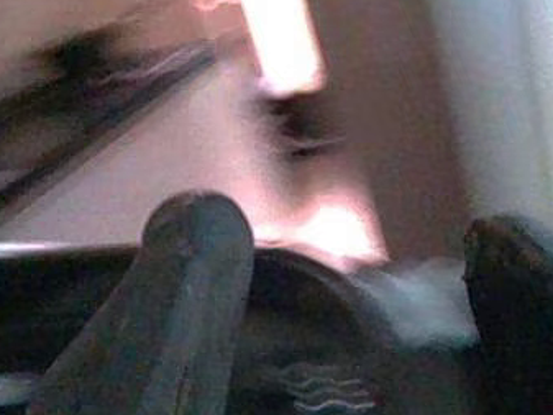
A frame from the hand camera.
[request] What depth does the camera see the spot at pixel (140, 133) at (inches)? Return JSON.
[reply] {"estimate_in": 34.6}
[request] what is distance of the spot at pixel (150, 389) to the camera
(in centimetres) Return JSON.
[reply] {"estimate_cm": 6.2}
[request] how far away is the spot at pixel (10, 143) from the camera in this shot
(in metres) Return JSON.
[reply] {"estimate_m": 0.858}
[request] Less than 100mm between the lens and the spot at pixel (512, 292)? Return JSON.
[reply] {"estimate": true}
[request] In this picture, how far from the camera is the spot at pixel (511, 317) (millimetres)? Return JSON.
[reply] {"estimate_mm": 84}
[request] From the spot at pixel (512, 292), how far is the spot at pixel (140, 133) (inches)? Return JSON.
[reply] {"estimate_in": 32.6}
